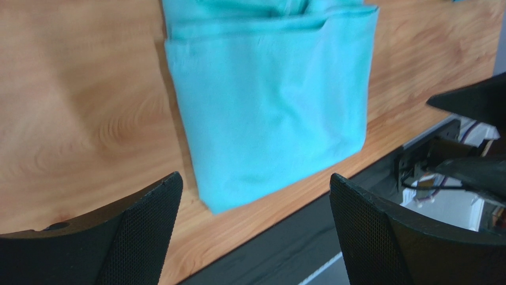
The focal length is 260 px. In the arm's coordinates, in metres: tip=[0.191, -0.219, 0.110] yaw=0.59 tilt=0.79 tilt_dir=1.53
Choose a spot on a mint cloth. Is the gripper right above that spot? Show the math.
Mint cloth: pixel (269, 57)
Going straight down, the gripper lands at: (201, 142)
Offset right in the image ≈ 0.073 m
Offset up in the image ≈ 0.074 m
Image right, in the arm's axes = (cos(yaw), sin(yaw)) = (cos(0.59), sin(0.59)) = (0.831, 0.556)
Image up, in the arm's axes = (-sin(yaw), cos(yaw)) = (-0.556, 0.831)
Move = offset right × image right + offset up × image up = 0.073 × (0.831, 0.556) + 0.074 × (-0.556, 0.831) = (0.020, 0.102) m
Target = tip + move = (0.191, -0.219) + (0.020, 0.102) = (0.211, -0.117) m
Length of the move = √(0.020² + 0.102²) = 0.104 m
Lined up (within 0.02 m)? 0.104 ≥ 0.02, so no
